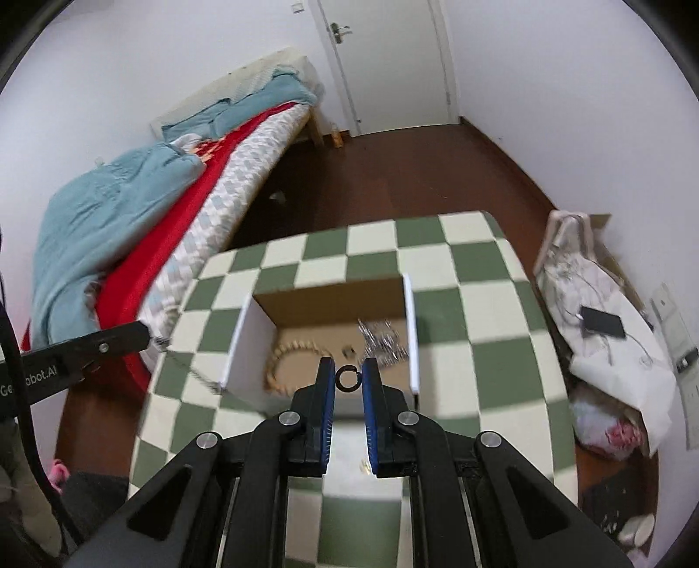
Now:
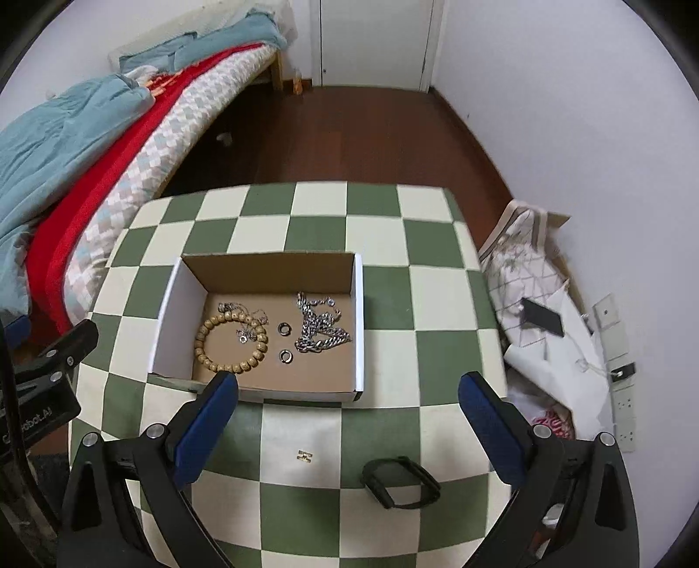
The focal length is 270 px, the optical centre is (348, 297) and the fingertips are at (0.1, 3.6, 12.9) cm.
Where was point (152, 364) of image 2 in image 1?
[224, 389]
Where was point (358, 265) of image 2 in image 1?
[408, 286]
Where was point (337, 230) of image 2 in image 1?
[390, 262]
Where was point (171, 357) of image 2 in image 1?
[244, 382]
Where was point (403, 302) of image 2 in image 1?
[457, 319]
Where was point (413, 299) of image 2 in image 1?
[465, 315]
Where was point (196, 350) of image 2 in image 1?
[267, 377]
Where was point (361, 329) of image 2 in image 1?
[411, 337]
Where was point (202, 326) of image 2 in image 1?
[272, 355]
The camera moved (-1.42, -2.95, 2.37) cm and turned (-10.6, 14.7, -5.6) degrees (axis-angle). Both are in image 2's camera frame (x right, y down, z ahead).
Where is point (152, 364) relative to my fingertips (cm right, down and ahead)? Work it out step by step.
Same point in image 1: (224, 389)
Lens distortion: too large to triangulate
Depth ~ 17.9 cm
Right of the camera ~ -16.5 cm
Down from the camera ~ 5.7 cm
Offset = (right, down, depth) - fingertips = (-16.5, 5.7, 17.9) - (0.1, 3.6, 12.9) = (-16.6, 2.1, 5.0) cm
Between the fingers? no
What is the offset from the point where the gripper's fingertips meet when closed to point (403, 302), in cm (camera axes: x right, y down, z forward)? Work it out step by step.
Same point in image 1: (457, 319)
Lens distortion: small
With the camera's turn undone = (457, 319) rotated by (10.6, -14.7, 5.6) degrees = (382, 276)
Shift in y = 276 - 302 = -26 px
Pixels from centre = 276 - 297 = -21 px
Depth = (focal length * move down - pixels from centre * move ahead) / shift = (270 * (-2.95) - (-21) * 2.37) / (-26) = (-796.5 - (-49.77)) / (-26) = -746.73 / (-26) = 28.7 cm
Right of the camera ~ 6.0 cm
Down from the camera ~ 0.5 cm
Offset = (right, down, depth) - fingertips = (6.0, 0.5, 28.7) - (0.1, 3.6, 12.9) = (5.9, -3.1, 15.8) cm
Between the fingers? no
